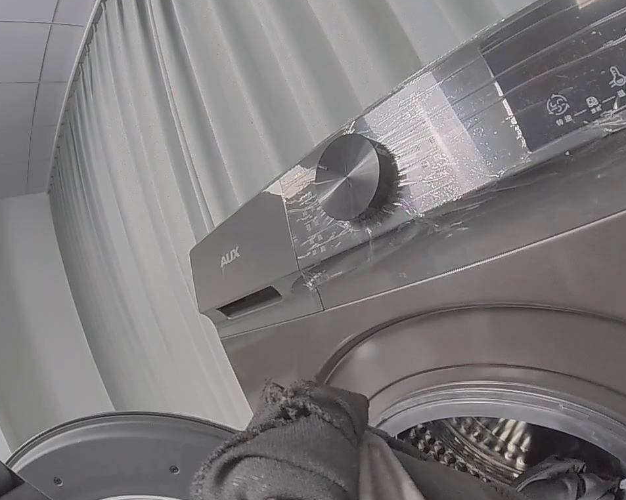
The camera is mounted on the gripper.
Input: Ranking pixel 171,357 and pixel 358,9 by distance from the camera, which comes out farther?
Output: Given pixel 171,357 and pixel 358,9, the farther one from the lens is pixel 171,357.
Input: Ranking pixel 540,260 and pixel 370,89 by distance from the camera, which comes out farther?
Output: Given pixel 540,260 and pixel 370,89, the farther one from the lens is pixel 370,89.
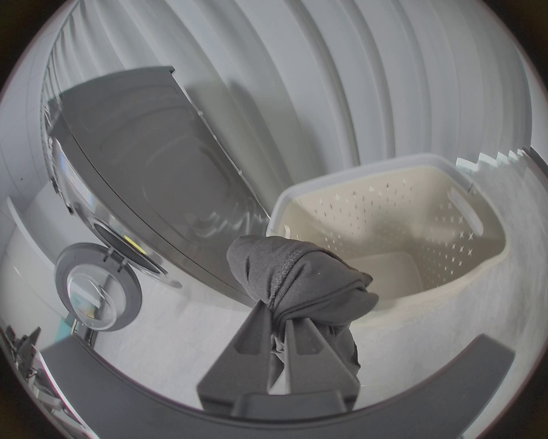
Input: Ranking the cream laundry basket at pixel 400,240 and pixel 211,100 by distance from the camera, which comes out farther?
Output: Given the cream laundry basket at pixel 400,240 and pixel 211,100, the farther one from the lens is pixel 211,100.
Input: Ranking pixel 191,162 and pixel 363,177 by distance from the camera, which comes out farther?
Output: Given pixel 191,162 and pixel 363,177, the farther one from the lens is pixel 191,162.
